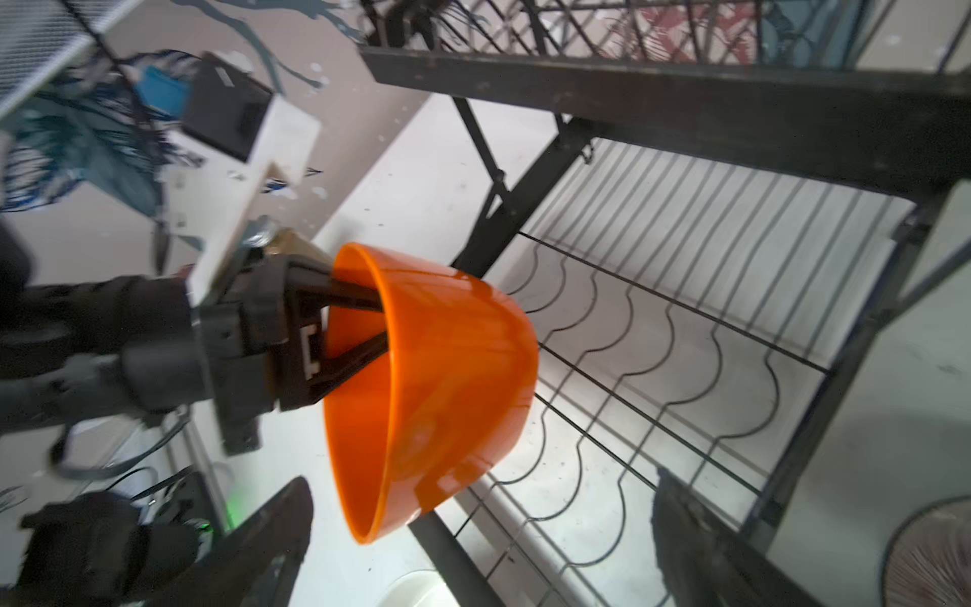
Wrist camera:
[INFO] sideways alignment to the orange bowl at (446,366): Left: 0.4 inches
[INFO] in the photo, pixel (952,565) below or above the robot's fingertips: Below
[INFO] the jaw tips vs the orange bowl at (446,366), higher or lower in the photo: Lower
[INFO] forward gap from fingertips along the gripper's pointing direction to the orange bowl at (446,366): 1.3 inches
